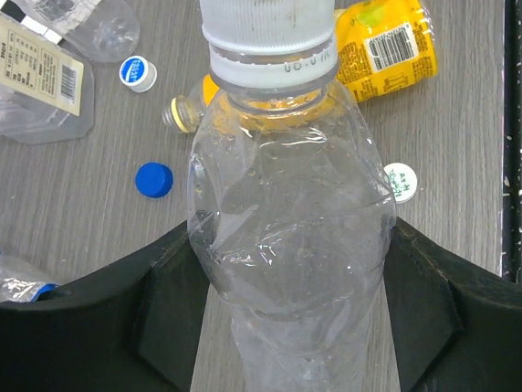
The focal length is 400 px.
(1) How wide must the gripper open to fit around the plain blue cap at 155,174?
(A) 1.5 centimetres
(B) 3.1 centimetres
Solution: (B) 3.1 centimetres
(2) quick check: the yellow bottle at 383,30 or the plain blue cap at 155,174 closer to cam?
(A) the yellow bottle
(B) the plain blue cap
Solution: (A) the yellow bottle
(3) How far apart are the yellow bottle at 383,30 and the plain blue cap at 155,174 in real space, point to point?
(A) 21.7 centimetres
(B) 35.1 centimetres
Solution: (A) 21.7 centimetres
